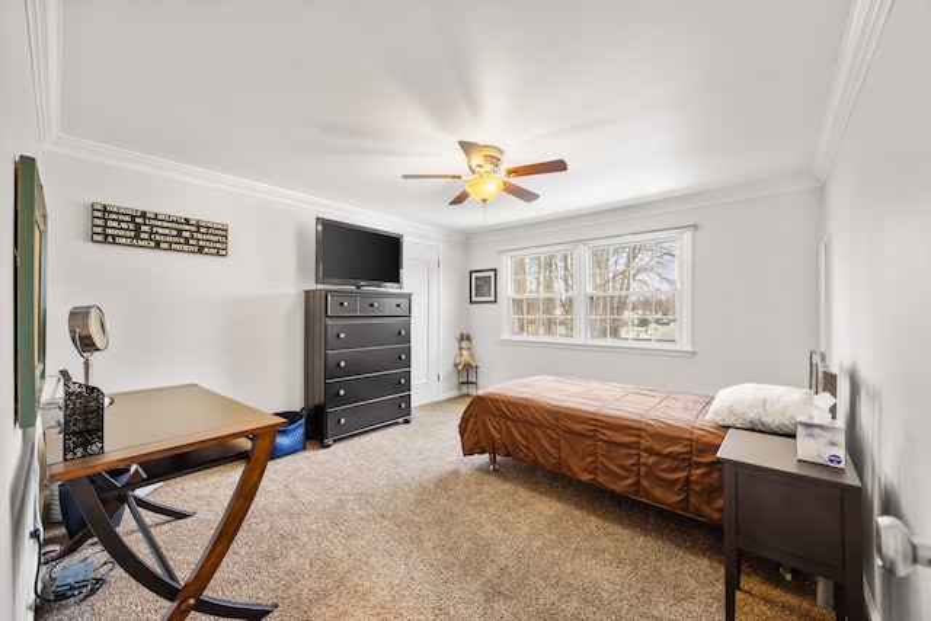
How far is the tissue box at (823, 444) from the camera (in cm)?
152.2
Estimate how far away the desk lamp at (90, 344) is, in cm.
154.4
